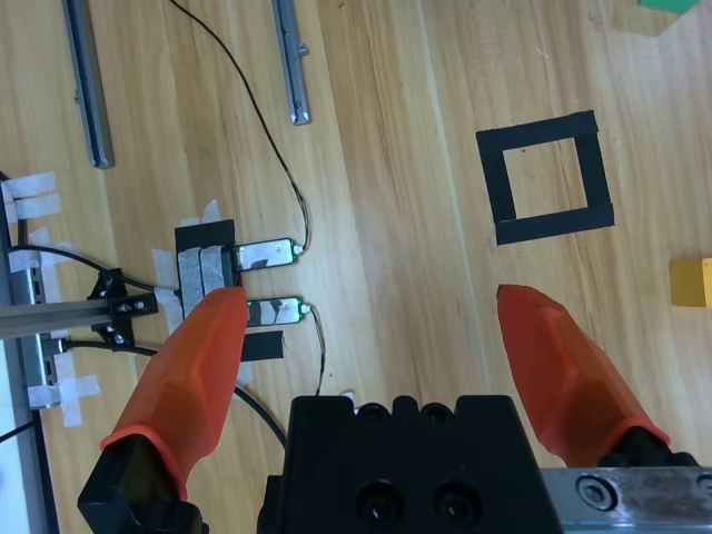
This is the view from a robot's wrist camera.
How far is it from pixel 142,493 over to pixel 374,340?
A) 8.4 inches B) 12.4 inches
B
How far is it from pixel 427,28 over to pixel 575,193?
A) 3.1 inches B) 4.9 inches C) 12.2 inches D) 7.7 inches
D
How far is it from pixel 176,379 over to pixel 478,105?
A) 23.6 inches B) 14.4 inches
B
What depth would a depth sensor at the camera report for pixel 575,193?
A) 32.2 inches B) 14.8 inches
B
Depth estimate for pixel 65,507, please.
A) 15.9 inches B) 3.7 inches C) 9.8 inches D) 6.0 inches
A
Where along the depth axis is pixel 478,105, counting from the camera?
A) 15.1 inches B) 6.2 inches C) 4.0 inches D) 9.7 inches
A
